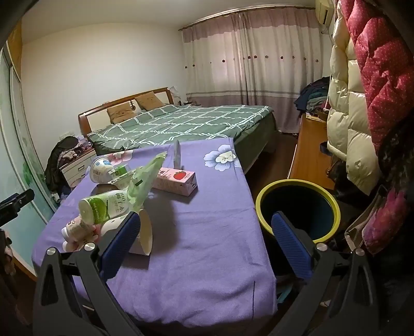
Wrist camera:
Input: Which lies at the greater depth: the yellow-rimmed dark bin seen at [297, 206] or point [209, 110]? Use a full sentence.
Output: Of the yellow-rimmed dark bin seen at [297, 206] and point [209, 110], the camera is farther from point [209, 110].
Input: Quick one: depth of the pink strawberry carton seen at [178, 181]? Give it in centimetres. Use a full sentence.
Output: Looking through the camera, the pink strawberry carton seen at [178, 181] is about 35.1 cm away.
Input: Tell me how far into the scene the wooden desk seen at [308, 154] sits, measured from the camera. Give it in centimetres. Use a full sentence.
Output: Measured from the camera, the wooden desk seen at [308, 154] is 79.4 cm away.
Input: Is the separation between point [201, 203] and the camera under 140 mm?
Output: no
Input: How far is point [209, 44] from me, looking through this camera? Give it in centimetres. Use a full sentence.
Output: From the viewpoint of this photo, point [209, 44] is 261.2 cm away.
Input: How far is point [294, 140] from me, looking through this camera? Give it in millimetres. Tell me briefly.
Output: From the lens, point [294, 140] is about 2444 mm away.
